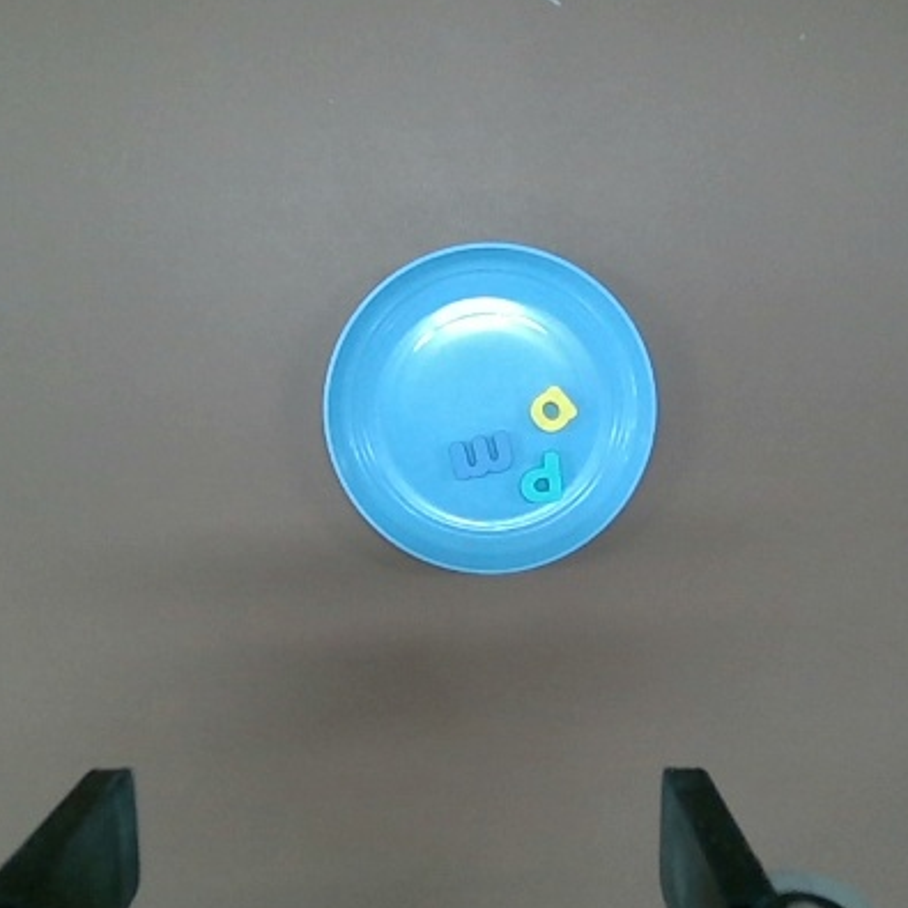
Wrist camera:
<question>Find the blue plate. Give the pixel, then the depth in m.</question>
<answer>x=408, y=350, 0.541 m</answer>
